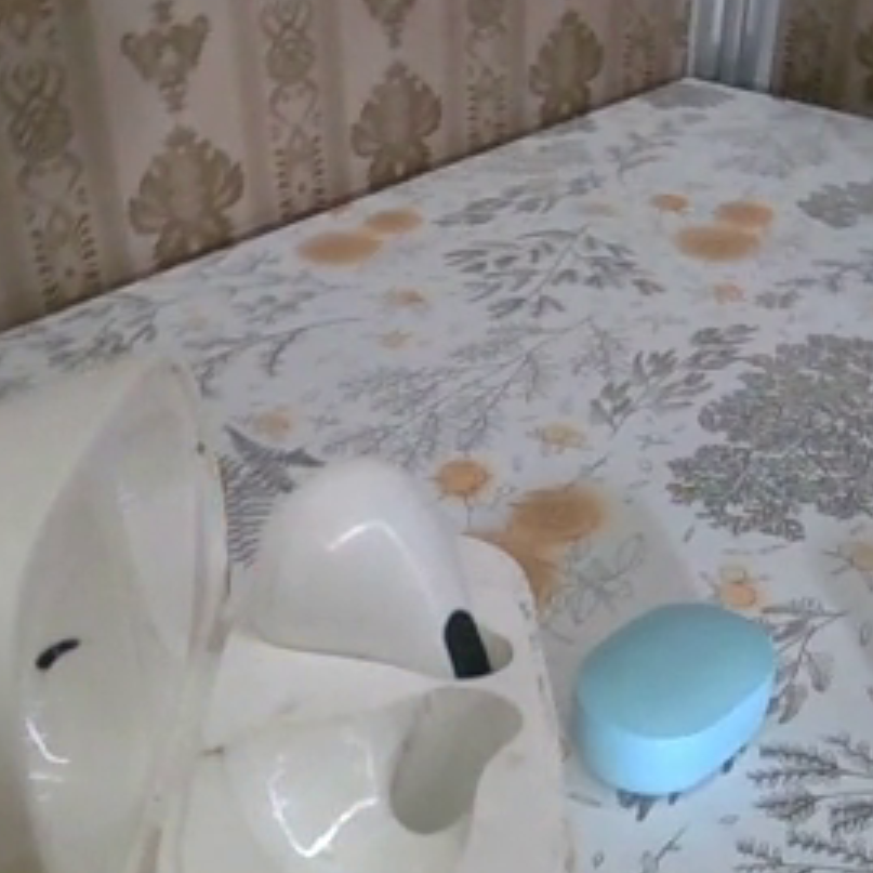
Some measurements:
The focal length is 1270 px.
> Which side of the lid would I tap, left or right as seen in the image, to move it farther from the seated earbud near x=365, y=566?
Right.
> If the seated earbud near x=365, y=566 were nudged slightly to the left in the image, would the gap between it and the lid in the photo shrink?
Yes.
